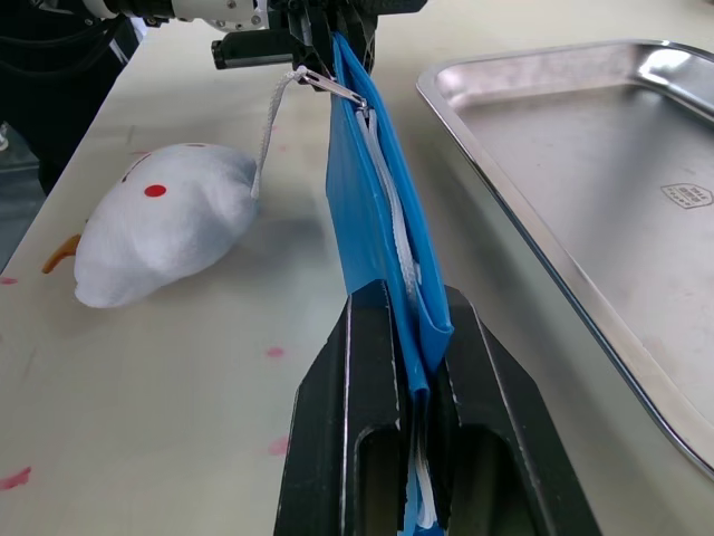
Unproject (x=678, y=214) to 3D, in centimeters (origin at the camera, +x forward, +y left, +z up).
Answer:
(22.2, -16.3, 2.5)

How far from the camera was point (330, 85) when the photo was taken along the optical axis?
0.455ft

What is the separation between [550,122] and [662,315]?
164 mm

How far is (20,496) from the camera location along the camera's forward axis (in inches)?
5.28

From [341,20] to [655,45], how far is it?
248 mm

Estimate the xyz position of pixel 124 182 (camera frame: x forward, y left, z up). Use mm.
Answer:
(181, 97, 34)

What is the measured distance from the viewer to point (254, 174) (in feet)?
0.66

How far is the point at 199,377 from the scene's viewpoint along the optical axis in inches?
6.31

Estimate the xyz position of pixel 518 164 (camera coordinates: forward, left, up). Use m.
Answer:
(0.254, -0.092, 0.058)

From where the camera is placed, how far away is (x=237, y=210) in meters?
0.18

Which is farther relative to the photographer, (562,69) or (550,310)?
(562,69)

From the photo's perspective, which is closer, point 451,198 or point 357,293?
point 357,293

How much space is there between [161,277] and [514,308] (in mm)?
141

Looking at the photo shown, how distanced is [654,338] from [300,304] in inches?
5.42

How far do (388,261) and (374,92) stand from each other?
6.7cm

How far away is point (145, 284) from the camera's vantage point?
17.0 cm

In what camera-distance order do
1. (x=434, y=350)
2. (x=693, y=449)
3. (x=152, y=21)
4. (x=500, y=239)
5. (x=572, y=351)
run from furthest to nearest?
1. (x=152, y=21)
2. (x=500, y=239)
3. (x=572, y=351)
4. (x=693, y=449)
5. (x=434, y=350)

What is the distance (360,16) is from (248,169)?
0.08m

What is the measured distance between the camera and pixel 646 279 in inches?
7.44

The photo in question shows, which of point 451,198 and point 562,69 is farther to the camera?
point 562,69

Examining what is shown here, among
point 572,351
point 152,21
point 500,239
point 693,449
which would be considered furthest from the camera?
point 152,21

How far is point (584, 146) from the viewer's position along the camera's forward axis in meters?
0.27

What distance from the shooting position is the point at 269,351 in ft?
0.55
